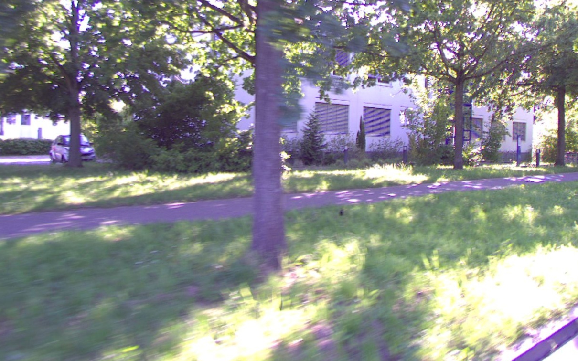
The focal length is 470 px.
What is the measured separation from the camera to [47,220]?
7541mm

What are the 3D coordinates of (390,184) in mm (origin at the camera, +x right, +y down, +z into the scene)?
(3125, 103, 14677)

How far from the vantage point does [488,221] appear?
820 centimetres

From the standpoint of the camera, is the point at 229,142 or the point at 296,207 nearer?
the point at 296,207

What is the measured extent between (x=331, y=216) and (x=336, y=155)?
61.4 ft

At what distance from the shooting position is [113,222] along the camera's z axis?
7338mm

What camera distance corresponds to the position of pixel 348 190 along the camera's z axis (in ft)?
42.3

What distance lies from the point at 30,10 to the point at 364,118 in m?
24.2

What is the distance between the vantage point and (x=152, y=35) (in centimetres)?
1039

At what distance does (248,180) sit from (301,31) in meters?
9.62

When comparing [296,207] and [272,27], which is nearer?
[272,27]

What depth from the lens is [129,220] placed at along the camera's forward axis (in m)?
7.75

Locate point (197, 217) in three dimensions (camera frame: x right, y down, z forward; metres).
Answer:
(-1.54, 0.59, 8.00)

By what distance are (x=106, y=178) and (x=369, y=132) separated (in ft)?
66.6

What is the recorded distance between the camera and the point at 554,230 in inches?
293

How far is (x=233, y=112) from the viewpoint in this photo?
17.9 m

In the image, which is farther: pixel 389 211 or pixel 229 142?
pixel 229 142

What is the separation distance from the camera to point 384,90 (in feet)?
102

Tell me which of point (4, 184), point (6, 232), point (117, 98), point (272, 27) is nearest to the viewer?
point (272, 27)

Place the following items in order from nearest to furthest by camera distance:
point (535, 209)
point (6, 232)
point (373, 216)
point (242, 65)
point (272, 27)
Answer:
point (272, 27) → point (6, 232) → point (373, 216) → point (535, 209) → point (242, 65)

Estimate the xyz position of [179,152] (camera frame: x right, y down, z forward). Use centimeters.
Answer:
(-392, -98, 1684)

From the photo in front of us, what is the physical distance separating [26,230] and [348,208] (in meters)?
5.30

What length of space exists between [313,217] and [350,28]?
16.6 ft
